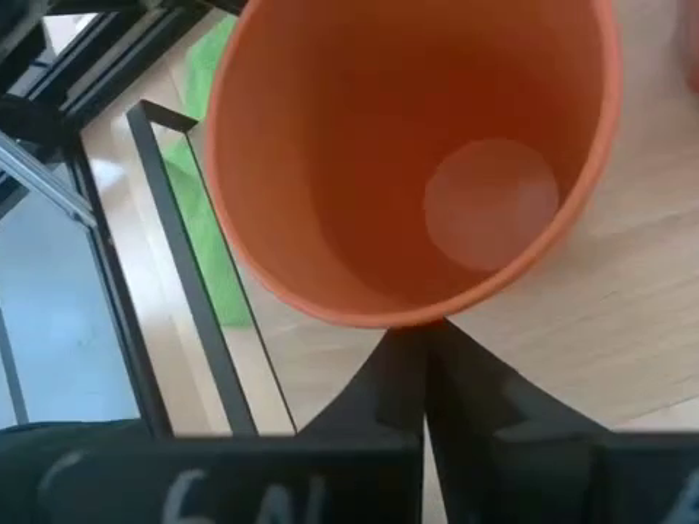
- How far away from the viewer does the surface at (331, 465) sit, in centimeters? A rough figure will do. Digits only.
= 4
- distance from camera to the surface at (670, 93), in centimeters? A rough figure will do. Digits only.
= 14
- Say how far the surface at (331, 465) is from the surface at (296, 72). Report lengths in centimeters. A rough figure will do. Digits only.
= 9
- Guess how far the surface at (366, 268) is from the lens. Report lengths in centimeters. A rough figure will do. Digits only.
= 11
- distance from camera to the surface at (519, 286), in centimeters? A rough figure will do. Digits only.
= 16
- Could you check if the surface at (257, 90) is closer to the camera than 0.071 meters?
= No.
